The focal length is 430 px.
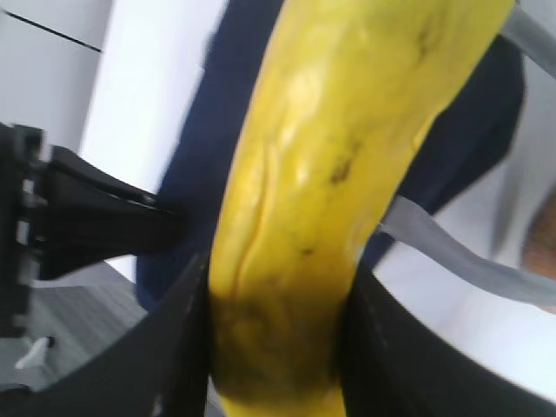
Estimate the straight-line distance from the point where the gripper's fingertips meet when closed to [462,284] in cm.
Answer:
25.3

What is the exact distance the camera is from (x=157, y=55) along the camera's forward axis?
58.4 cm

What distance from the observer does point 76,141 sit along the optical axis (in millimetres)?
729

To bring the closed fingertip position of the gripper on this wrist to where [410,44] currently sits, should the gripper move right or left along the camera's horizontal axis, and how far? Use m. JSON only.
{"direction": "right", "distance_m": 0.022}

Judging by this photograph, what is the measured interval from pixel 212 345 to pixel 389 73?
2.80 inches

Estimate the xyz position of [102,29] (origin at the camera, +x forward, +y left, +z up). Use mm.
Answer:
(680, 280, 258)

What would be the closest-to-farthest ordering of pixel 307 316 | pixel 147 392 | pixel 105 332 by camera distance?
pixel 147 392 < pixel 307 316 < pixel 105 332

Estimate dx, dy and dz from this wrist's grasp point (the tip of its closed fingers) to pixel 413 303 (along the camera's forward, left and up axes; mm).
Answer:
(228, -110, -65)

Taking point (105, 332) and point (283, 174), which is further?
point (105, 332)

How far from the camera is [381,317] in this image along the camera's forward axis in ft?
0.276

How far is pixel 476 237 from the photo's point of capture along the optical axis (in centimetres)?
32.4

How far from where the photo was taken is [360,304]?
3.56 inches

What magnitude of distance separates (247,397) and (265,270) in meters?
0.034

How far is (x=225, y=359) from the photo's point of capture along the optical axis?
0.095 m

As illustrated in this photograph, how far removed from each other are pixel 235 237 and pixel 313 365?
0.034 metres

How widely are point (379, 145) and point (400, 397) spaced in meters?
0.041

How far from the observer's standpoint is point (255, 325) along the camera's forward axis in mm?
90

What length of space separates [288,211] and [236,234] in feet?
0.041

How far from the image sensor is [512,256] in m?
0.308

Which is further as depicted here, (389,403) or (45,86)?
(45,86)

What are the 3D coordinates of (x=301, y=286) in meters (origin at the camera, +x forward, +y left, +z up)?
(0.086, -0.004, -0.019)

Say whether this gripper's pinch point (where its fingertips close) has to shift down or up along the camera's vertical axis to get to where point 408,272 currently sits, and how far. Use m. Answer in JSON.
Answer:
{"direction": "down", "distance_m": 0.041}

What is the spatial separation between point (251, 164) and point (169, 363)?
38 millimetres

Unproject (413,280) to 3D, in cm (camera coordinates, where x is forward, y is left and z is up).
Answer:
(35.1, -11.0, -7.2)

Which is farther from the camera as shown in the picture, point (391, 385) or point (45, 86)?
point (45, 86)

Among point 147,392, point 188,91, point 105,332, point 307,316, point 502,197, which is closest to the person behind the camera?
point 147,392

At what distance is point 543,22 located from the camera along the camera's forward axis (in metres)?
0.304
